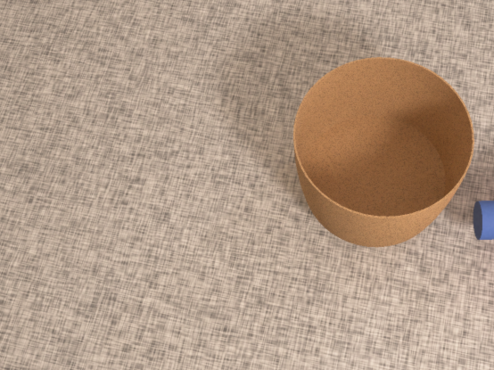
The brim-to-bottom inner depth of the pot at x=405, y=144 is 78 mm.
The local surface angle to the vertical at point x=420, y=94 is 3 degrees.
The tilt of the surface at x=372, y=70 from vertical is 1 degree.
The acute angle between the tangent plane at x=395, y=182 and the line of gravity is 90 degrees.
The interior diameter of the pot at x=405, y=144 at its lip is 129 mm.
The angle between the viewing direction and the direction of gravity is 24 degrees.
